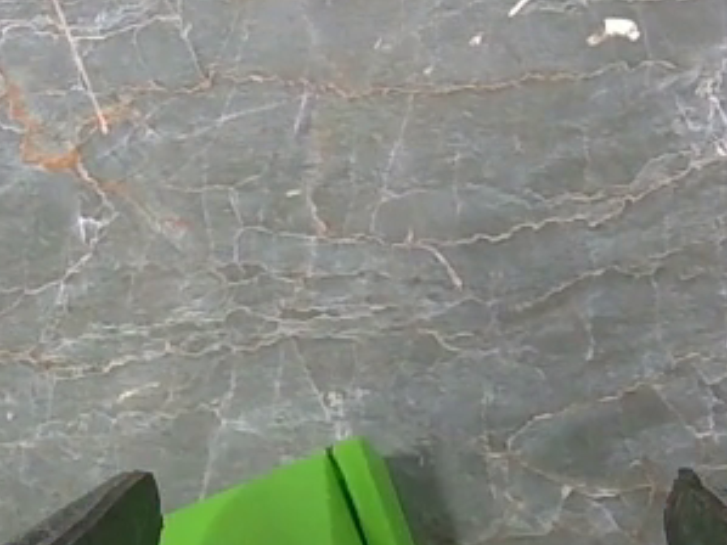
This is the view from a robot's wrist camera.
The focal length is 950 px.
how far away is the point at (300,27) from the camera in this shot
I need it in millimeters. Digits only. 233
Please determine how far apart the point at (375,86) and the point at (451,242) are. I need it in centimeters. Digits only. 4.3
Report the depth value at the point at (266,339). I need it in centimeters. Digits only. 20.9
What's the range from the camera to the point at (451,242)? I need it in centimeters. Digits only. 20.6
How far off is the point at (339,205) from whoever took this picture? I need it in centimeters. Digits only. 21.5
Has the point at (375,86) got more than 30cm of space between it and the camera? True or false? false
